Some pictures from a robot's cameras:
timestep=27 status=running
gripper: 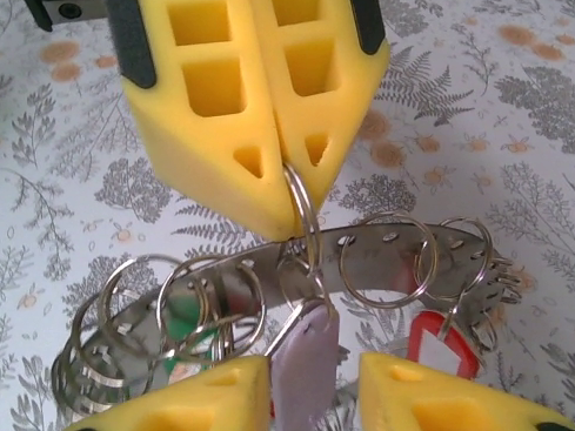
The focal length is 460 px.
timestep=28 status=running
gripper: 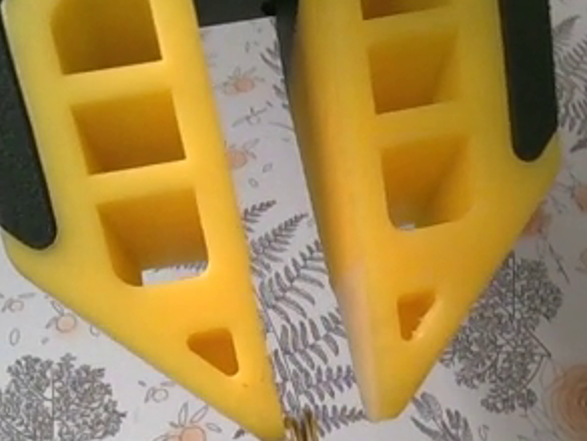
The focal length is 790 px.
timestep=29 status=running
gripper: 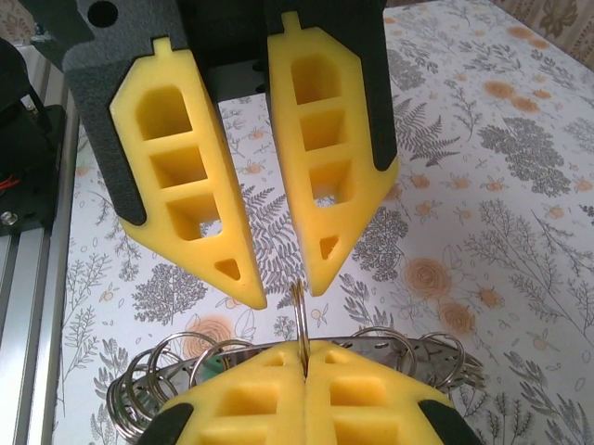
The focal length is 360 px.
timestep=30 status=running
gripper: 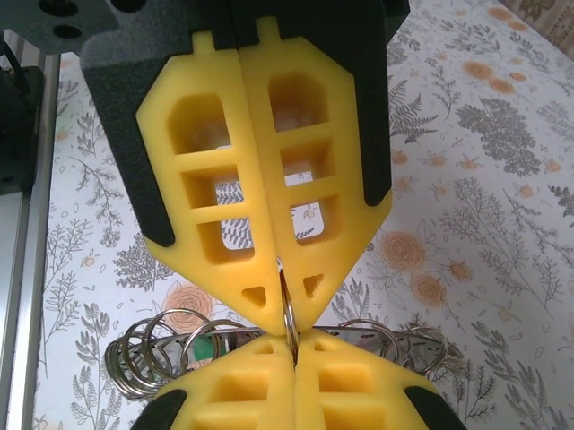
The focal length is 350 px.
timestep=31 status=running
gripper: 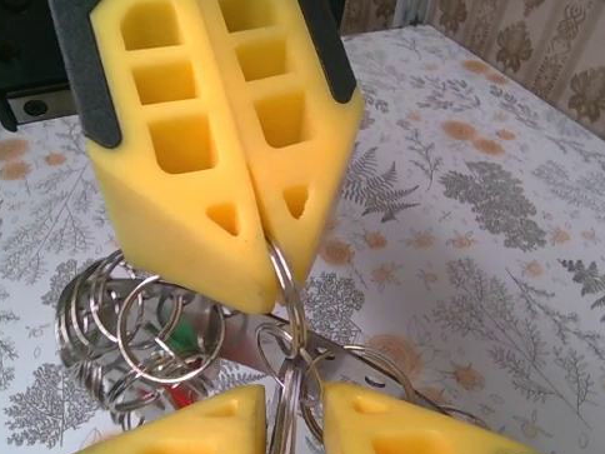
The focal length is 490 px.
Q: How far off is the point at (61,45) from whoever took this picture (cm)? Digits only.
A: 8.1
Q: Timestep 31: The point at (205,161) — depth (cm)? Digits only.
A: 9.0
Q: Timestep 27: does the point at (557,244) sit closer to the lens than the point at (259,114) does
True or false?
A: False.
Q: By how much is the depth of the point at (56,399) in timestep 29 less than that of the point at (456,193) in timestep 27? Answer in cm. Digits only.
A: 9.4
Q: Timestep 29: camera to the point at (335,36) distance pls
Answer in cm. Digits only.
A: 8.0
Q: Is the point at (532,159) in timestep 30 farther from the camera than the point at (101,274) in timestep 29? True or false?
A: True.
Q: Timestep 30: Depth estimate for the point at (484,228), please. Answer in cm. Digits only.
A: 34.0
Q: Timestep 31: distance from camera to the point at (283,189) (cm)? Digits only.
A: 8.4
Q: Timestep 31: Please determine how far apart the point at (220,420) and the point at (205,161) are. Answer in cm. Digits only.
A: 4.5
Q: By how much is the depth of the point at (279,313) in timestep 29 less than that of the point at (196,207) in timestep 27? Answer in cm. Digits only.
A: 5.1
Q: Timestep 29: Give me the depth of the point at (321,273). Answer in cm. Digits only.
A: 8.9
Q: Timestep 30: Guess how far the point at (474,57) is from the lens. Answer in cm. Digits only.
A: 50.3
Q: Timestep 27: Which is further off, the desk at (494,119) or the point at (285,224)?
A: desk at (494,119)
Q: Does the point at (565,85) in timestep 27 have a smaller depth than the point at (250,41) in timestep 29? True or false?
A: False.
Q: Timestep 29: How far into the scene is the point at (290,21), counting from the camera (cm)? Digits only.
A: 7.9
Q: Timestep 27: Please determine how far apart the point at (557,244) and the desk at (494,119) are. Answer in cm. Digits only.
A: 13.9
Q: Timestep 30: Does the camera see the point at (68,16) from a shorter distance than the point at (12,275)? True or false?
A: True.
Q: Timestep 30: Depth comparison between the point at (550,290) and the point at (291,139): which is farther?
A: point at (550,290)
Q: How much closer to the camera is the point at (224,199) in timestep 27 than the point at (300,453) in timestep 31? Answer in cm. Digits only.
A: 20.9
